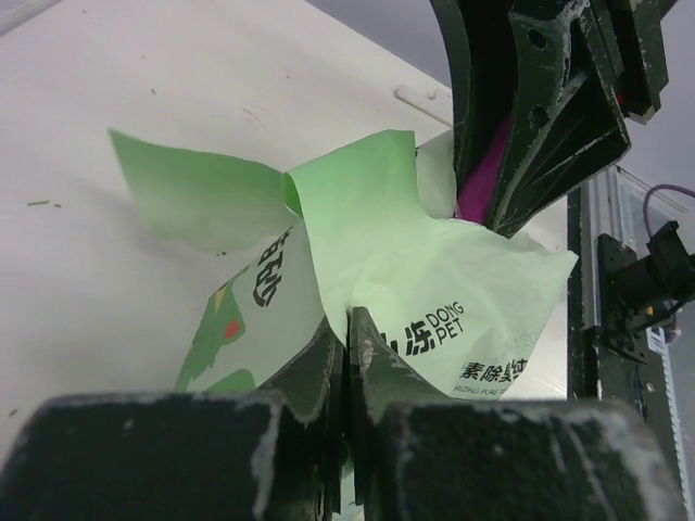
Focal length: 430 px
From this vantage point, how far off is the spot at pixel column 308, row 198?
Answer:
15.1 centimetres
The spot at pixel column 369, row 110 — depth?
Answer:
58.3 centimetres
So how far away from us is the spot at pixel column 489, row 474 in this picture?
Answer:
3.0 centimetres
Can you tell how far the spot at pixel column 169, row 119 is from the camera?
Answer:
44.3 centimetres
How much is the distance from the spot at pixel column 489, row 474 to the spot at pixel column 169, row 119?
Answer:
48.9 centimetres
What is the distance between the camera and the spot at pixel column 109, row 109?
Answer:
42.1 centimetres
